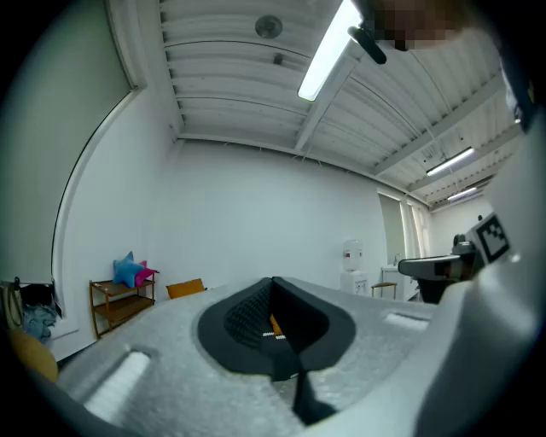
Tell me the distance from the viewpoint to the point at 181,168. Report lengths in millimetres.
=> 1551
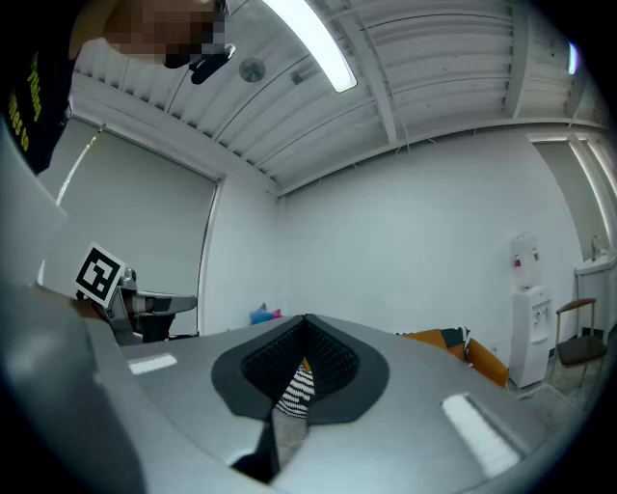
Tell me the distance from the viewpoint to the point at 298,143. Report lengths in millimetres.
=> 1627
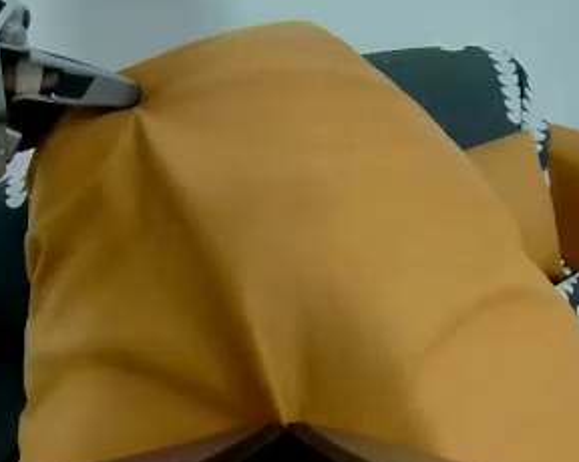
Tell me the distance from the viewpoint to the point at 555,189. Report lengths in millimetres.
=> 346
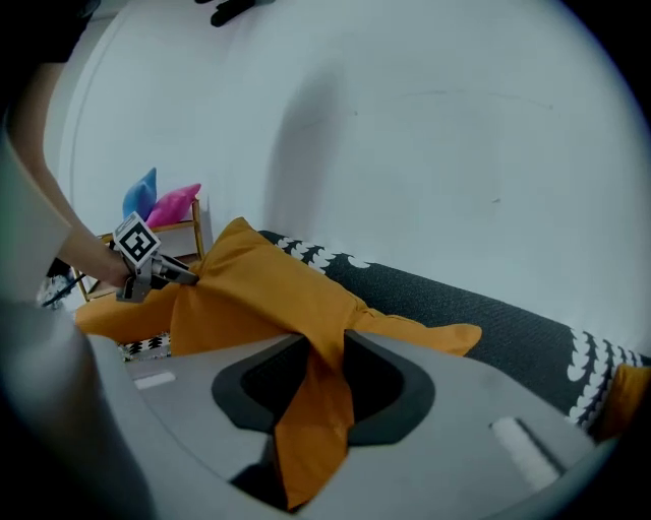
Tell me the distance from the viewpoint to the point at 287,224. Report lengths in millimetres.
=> 416
